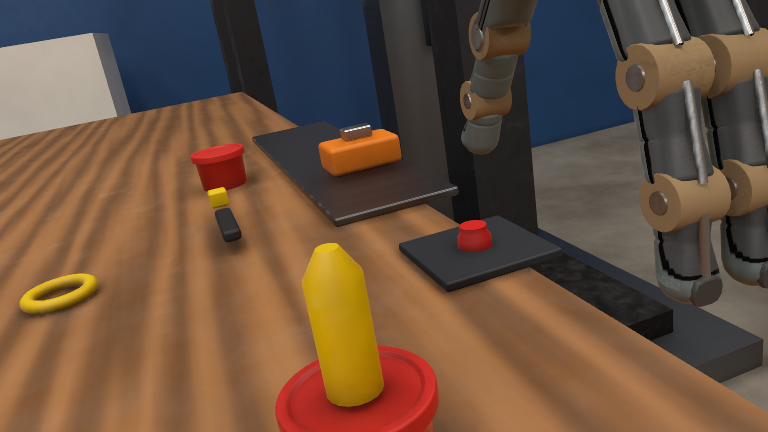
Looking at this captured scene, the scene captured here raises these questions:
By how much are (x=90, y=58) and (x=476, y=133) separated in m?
2.155

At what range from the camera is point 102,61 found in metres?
2.164

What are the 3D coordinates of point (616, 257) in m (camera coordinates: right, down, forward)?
(0.881, 0.157, 2.381)

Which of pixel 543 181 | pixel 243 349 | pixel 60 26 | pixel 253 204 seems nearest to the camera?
pixel 243 349

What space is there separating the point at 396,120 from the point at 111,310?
4.914 ft

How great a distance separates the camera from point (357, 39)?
3.484 meters

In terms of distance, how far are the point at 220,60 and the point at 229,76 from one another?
23.96 inches

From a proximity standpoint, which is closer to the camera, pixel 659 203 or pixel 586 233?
pixel 659 203

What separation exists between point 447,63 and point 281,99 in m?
2.068

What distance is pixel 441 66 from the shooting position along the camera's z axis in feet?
5.060

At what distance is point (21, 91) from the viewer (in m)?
2.047

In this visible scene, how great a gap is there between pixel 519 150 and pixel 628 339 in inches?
47.71

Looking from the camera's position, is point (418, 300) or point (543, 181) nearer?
point (418, 300)

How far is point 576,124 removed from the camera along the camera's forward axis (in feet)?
13.507

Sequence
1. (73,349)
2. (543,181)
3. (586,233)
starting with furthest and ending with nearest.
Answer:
(543,181), (586,233), (73,349)

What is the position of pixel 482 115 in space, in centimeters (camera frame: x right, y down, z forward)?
(3.9, -3.9, 24.6)

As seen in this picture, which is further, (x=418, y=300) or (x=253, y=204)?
(x=253, y=204)

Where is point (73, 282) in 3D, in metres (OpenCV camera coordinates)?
(-0.291, 0.062, 0.589)

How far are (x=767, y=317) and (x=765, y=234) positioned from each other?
2023mm

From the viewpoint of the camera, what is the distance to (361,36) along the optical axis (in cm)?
348.7

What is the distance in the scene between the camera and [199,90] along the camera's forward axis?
128.88 inches

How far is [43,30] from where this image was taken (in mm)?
2969

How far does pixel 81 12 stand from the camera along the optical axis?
3.002 m
